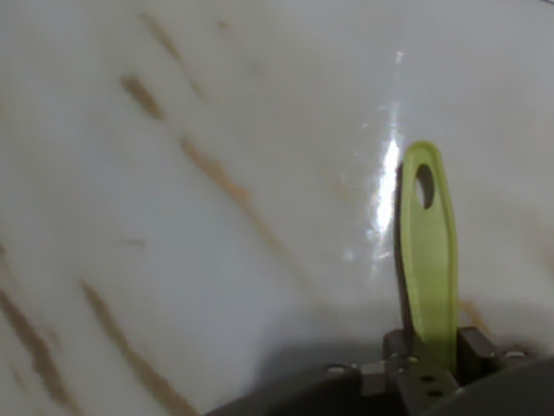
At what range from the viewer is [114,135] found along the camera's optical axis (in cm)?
24.0

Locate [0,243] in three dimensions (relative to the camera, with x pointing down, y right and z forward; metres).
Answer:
(0.012, -0.092, 0.240)

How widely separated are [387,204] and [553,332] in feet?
0.221

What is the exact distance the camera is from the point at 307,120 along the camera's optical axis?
0.235 meters

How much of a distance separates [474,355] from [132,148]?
0.138 meters

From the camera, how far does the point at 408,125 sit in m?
0.232

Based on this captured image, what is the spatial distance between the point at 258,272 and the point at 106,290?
5.1cm

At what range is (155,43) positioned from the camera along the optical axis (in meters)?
0.242

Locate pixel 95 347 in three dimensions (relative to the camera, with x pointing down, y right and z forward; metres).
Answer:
(0.046, -0.059, 0.234)

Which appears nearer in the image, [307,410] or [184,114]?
[307,410]

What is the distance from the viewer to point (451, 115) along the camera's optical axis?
0.758 ft

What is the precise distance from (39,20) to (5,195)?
0.062 metres

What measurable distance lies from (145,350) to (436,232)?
0.103 metres

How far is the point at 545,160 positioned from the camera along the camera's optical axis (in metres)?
0.227

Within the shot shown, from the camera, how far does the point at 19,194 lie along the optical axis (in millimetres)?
241

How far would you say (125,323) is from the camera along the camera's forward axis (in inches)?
9.21

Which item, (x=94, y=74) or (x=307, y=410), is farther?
(x=94, y=74)

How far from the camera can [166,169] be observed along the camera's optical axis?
0.779ft

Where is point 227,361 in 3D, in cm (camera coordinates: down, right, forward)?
(5.0, -1.6, 23.0)

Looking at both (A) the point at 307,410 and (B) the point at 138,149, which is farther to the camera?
(B) the point at 138,149

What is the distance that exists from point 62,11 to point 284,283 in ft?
0.401
